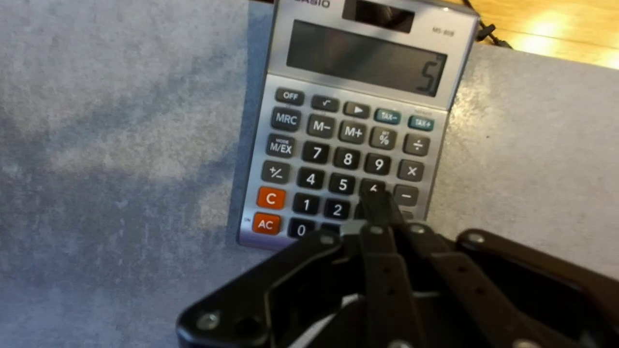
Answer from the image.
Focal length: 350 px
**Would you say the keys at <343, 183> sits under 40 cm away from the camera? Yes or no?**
yes

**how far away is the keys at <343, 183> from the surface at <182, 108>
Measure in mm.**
97 mm

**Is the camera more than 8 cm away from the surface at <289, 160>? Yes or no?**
yes

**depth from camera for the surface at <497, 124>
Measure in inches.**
8.5 in

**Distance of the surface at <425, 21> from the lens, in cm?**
17.9 cm

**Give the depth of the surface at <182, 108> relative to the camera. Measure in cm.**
19.4 cm

